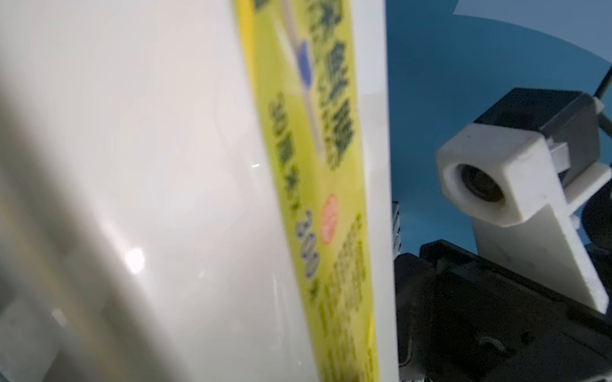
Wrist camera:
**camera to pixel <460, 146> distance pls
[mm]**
170 millimeters

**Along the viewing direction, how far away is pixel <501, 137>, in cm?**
16.4 centimeters

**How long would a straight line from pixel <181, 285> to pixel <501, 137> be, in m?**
0.147 meters

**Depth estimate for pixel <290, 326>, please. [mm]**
68 millimeters

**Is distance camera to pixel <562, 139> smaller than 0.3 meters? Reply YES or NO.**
YES

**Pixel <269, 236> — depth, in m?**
0.056 meters

